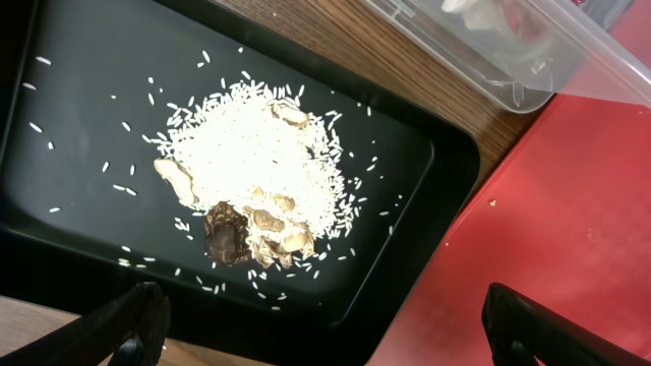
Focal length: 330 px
The camera is separated from the spot at 264,173 by 0.21 meters.
The spot at 529,241 sits deeper in the scene than the spot at 277,96, by 0.06 meters.
From the viewpoint of this photo, the spot at 491,132 is 0.23 meters away.
From the viewpoint of this photo, the spot at 87,80 is 0.19 meters away.
Measured from the camera, the spot at 233,263 is 0.21 meters away.
